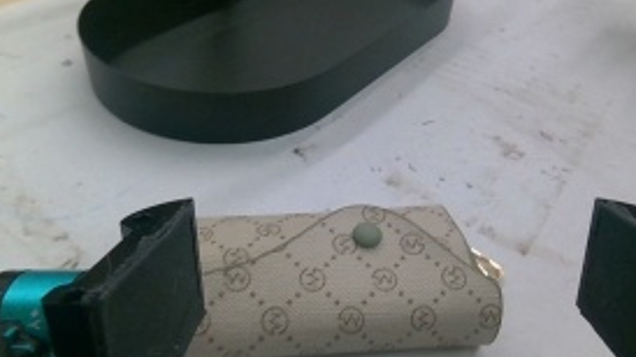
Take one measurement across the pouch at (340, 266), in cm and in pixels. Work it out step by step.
True size ~ 5.2 cm
Edges: (336, 208), (346, 354)
Size in pixels = sqrt((346 - 336)**2 + (354 - 208)**2) = 146 px
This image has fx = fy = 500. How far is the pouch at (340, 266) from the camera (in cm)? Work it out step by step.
Depth = focal length * true size / size in pixels = 500 * 5.2 / 146 = 17.8 cm
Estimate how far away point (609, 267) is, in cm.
9.5
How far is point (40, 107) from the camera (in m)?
0.26
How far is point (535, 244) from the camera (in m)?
0.23
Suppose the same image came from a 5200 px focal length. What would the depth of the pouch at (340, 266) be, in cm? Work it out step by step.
Depth = focal length * true size / size in pixels = 5200 * 5.2 / 146 = 185.2 cm
